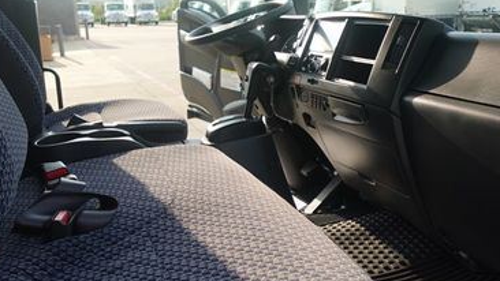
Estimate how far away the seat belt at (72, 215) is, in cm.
97.7
